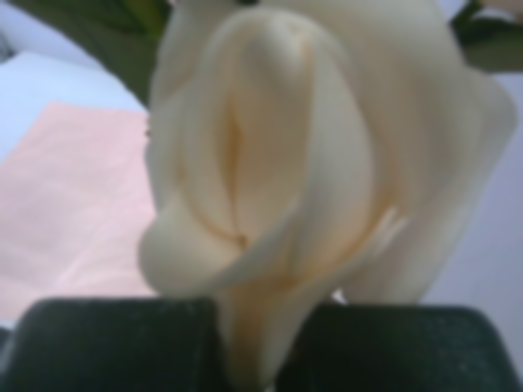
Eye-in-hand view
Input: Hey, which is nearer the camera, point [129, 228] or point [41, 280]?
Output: Point [41, 280].
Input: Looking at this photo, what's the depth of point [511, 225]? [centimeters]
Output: 38.5 centimetres.
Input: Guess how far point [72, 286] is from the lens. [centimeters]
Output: 55.5 centimetres.
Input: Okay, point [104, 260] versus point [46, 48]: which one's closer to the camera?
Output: Point [104, 260].
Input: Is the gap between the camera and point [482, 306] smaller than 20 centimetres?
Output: No.
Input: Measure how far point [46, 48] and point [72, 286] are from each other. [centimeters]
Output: 80.0 centimetres.
